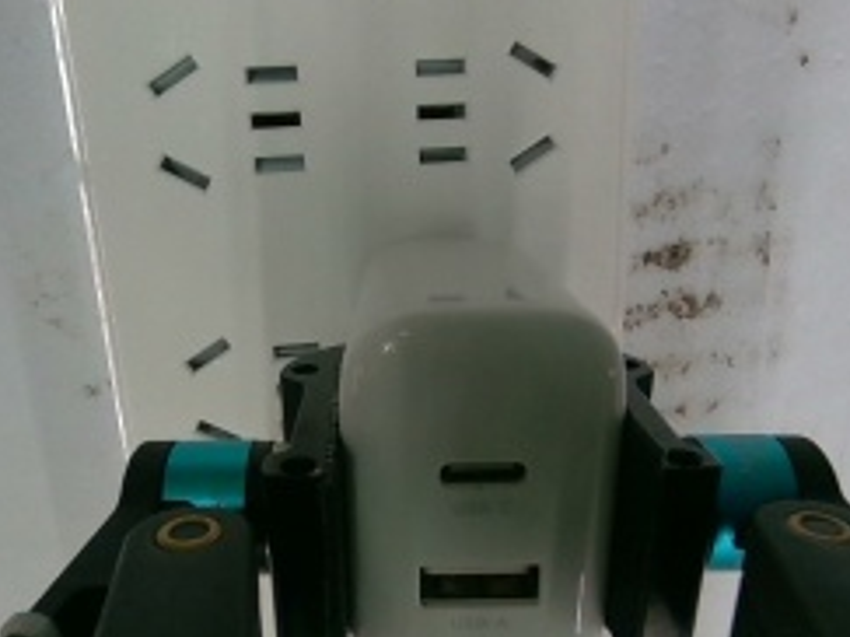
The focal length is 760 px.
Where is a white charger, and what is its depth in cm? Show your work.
Location: (484, 383)
Edges: (351, 481), (613, 481)
Size in pixels = 613 - 351 = 262 px
Physical size ~ 3.0 cm
Depth = focal length * physical size / size in pixels = 760 * 3.0 / 262 = 8.7 cm
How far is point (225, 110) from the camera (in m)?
0.112
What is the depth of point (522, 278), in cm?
9.0
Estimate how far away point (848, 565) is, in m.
0.068
